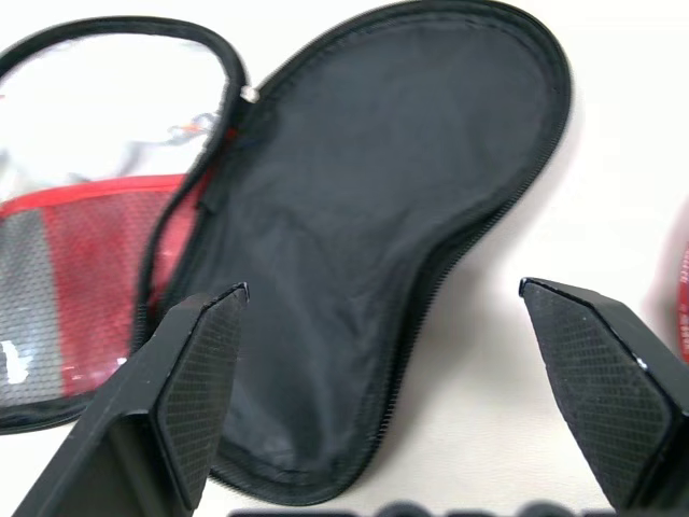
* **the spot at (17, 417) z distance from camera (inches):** 7
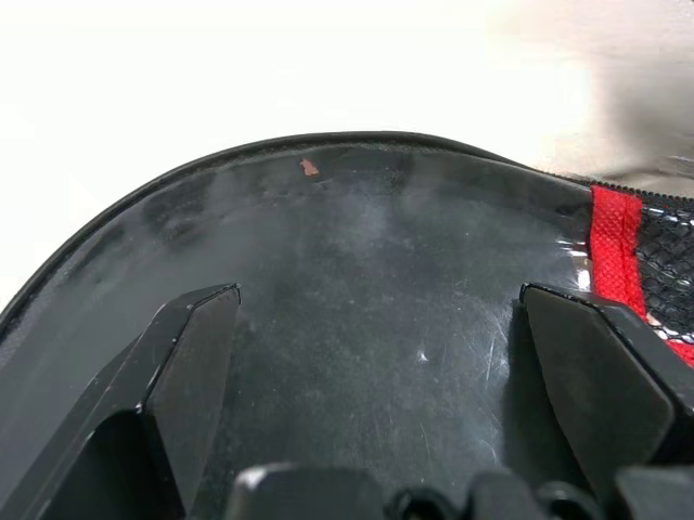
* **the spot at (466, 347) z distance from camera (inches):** 4
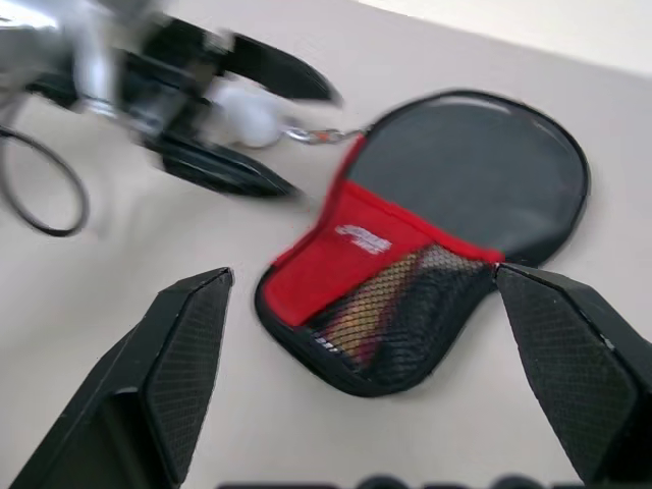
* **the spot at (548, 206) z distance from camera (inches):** 12
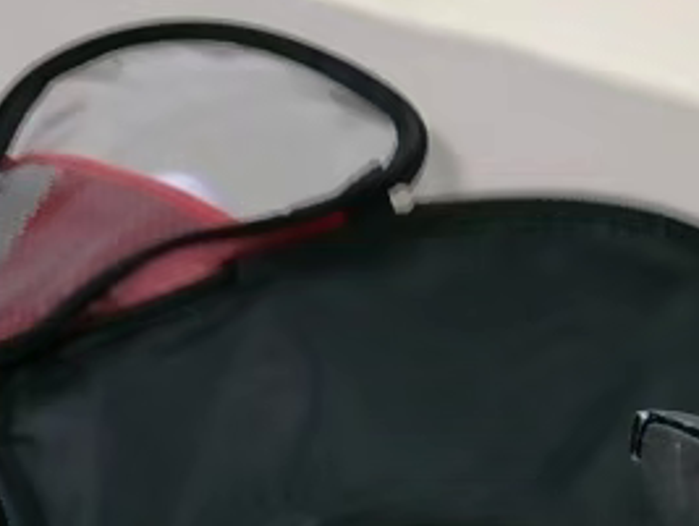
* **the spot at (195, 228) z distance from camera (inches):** 15
